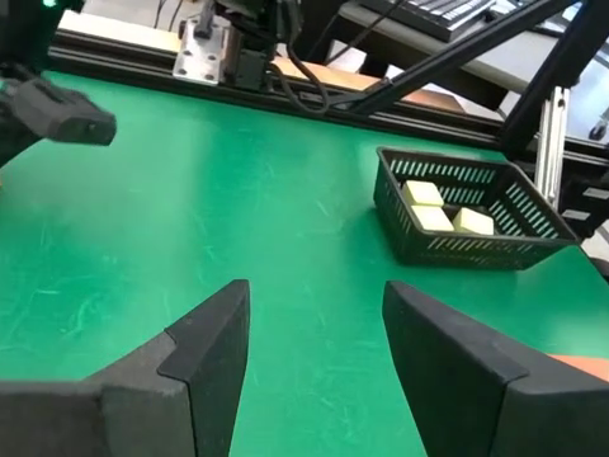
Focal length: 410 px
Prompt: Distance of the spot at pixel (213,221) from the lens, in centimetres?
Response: It's 32.9 cm away.

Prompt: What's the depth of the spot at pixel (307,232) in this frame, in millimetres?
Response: I'd estimate 351 mm.

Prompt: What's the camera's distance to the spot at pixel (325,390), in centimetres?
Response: It's 25.5 cm away.

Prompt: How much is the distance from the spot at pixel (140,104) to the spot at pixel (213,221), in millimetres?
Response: About 181 mm.

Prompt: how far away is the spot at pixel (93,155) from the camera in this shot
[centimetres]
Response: Depth: 34.4 cm.

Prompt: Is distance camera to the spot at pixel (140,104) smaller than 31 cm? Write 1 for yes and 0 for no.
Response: 0

